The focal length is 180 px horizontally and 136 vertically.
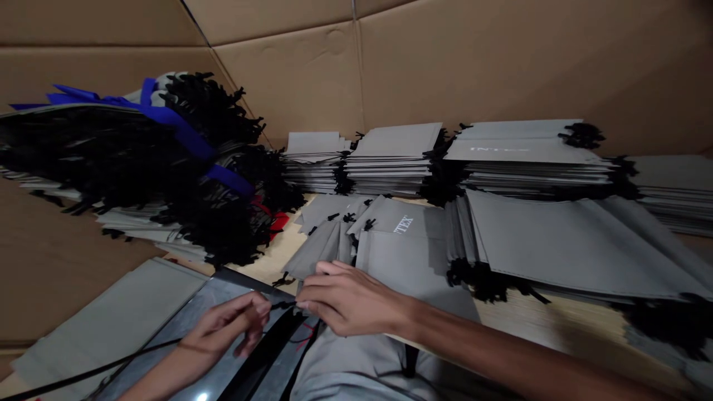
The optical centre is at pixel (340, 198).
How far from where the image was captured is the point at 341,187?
1.582 feet

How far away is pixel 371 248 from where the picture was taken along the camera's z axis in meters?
0.322

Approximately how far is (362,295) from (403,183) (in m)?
0.297

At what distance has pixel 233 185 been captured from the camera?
0.314 meters

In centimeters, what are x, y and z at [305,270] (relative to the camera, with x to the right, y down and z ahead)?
(-5.9, 16.2, 29.6)

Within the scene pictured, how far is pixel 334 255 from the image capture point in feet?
1.054

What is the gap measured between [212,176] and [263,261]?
0.239 metres

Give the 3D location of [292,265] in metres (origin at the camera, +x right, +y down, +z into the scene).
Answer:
(-0.085, 0.157, 0.309)

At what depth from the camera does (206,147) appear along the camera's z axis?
0.853ft

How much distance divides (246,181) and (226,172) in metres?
0.041

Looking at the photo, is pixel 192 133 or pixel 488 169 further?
pixel 488 169

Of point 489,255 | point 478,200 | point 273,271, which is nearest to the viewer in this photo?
point 489,255

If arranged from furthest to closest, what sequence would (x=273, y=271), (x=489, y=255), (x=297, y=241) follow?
(x=297, y=241), (x=273, y=271), (x=489, y=255)

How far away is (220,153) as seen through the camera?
11.25 inches

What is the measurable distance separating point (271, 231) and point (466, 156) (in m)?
0.460

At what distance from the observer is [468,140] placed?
0.387 metres

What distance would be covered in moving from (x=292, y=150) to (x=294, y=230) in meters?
0.355

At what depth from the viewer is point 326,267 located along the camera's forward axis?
262 millimetres

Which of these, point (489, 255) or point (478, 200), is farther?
point (478, 200)

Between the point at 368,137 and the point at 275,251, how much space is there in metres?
0.448

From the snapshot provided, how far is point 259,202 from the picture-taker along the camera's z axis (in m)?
0.382

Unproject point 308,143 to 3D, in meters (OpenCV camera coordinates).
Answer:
(-0.101, -0.238, 0.566)

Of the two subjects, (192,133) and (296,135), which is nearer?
(192,133)
